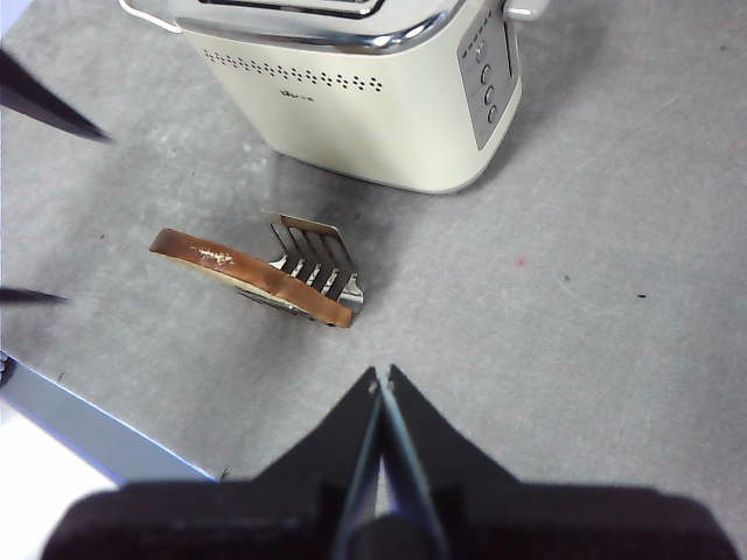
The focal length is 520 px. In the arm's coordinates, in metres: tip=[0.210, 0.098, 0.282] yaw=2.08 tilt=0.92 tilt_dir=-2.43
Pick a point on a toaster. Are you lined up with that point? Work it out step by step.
Toaster: at (388, 92)
Going straight down, the gripper lands at: (484, 522)
Error right in the picture ≈ -0.029 m
Error up in the picture ≈ 0.252 m
Picture right, in the arm's axes = (cos(yaw), sin(yaw)) = (cos(2.08), sin(2.08)) = (-0.487, 0.873)
Picture up, in the arm's axes = (-sin(yaw), cos(yaw)) = (-0.873, -0.487)
Move = error right × picture right + error up × picture up = -0.029 × (-0.487, 0.873) + 0.252 × (-0.873, -0.487) = (-0.206, -0.148) m
New position = tip + move = (0.210, 0.098) + (-0.206, -0.148) = (0.004, -0.050) m
Length of the move = √((-0.206)² + (-0.148)²) = 0.254 m
Lined up (within 0.02 m)? 0.254 ≥ 0.02, so no
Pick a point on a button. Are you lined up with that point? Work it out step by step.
Button: at (481, 51)
Going straight down, the gripper lands at: (484, 522)
Error right in the picture ≈ 0.036 m
Error up in the picture ≈ 0.284 m
Picture right, in the arm's axes = (cos(yaw), sin(yaw)) = (cos(2.08), sin(2.08)) = (-0.487, 0.873)
Picture up, in the arm's axes = (-sin(yaw), cos(yaw)) = (-0.873, -0.487)
Move = error right × picture right + error up × picture up = 0.036 × (-0.487, 0.873) + 0.284 × (-0.873, -0.487) = (-0.265, -0.107) m
New position = tip + move = (0.210, 0.098) + (-0.265, -0.107) = (-0.055, -0.009) m
Length of the move = √((-0.265)² + (-0.107)²) = 0.286 m
Lined up (within 0.02 m)? 0.286 ≥ 0.02, so no
